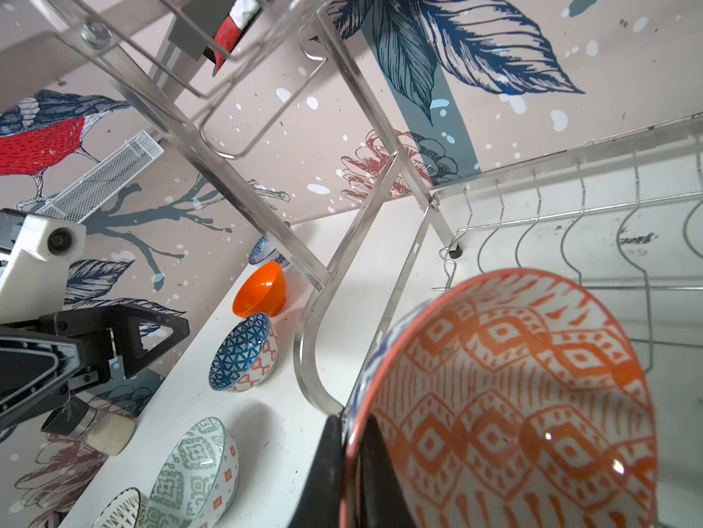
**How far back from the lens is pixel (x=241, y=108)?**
63.1 cm

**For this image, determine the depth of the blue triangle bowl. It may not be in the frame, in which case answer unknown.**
48.6 cm

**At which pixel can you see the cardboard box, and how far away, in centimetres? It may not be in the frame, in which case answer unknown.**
unknown

